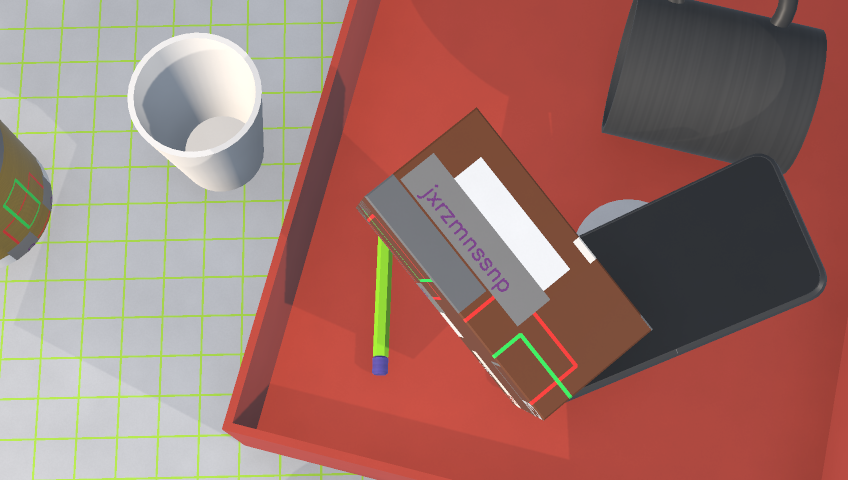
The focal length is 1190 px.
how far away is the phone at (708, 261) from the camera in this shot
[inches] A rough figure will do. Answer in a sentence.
The estimated depth of the phone at (708, 261) from the camera is 23 inches.
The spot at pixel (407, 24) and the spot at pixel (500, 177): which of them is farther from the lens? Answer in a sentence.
Between the spot at pixel (407, 24) and the spot at pixel (500, 177), the object deeper in the scene is the spot at pixel (407, 24).
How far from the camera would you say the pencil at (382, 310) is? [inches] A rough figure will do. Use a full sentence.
The distance between the camera and the pencil at (382, 310) comes out to 25 inches.
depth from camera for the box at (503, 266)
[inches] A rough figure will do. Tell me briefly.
The box at (503, 266) sits 21 inches from the camera.
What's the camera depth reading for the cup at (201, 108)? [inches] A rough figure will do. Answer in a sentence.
Measured from the camera, the cup at (201, 108) is 26 inches away.
